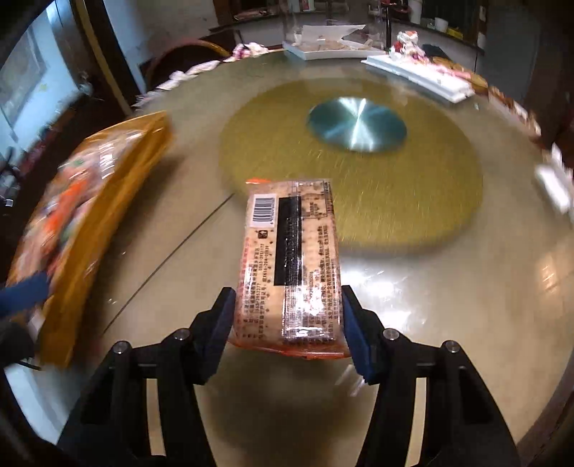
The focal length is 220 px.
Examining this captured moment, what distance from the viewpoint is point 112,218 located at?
0.163m

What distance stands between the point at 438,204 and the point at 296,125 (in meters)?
0.175

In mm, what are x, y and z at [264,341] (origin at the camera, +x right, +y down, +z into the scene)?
(-9, 49, 96)

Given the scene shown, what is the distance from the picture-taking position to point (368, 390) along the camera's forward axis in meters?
0.118

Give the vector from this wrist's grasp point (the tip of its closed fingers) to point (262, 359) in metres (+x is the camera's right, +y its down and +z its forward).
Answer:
(-0.016, 0.050, 0.010)

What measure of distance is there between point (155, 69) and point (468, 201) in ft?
6.155

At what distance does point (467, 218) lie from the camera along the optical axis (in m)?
0.149

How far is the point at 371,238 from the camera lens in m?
0.154

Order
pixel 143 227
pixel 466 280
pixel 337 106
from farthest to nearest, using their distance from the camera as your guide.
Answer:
pixel 337 106 → pixel 143 227 → pixel 466 280

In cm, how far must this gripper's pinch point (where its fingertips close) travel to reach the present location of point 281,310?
2.8

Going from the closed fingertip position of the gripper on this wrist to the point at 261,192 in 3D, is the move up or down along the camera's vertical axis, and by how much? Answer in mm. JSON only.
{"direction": "up", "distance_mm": 66}

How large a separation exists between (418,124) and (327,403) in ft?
1.019

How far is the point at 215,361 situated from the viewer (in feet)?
0.252

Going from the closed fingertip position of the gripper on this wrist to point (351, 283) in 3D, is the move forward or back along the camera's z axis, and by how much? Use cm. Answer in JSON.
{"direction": "forward", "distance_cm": 2.9}

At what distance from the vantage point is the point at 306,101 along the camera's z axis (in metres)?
0.261

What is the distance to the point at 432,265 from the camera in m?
0.153

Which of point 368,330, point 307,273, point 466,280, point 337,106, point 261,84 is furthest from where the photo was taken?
point 261,84

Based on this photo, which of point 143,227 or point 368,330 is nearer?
point 368,330

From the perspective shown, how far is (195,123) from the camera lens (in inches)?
12.31

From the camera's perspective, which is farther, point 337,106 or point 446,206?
point 337,106

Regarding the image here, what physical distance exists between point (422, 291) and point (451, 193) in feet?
0.329

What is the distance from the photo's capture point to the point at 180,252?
0.192 metres

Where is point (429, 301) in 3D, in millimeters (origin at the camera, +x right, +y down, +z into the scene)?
(114, 51, 140)

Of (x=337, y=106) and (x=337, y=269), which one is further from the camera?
(x=337, y=106)

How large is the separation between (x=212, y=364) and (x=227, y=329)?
23mm

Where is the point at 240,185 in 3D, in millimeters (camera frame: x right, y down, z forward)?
(-39, -47, 195)
